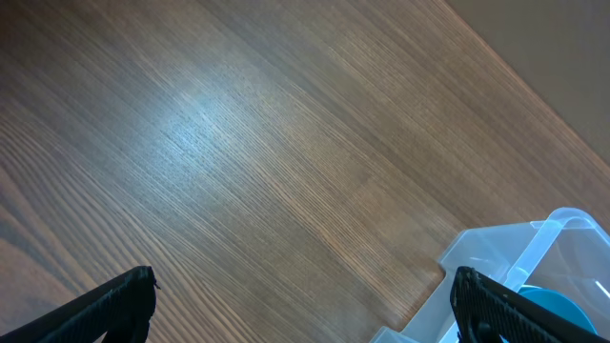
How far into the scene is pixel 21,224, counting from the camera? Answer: Approx. 12.2 inches
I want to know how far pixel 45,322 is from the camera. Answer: Approx. 2.4 inches
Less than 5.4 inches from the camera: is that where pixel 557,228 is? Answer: No
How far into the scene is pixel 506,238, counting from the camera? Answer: Approx. 14.8 inches
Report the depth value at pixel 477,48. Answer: Approx. 17.8 inches
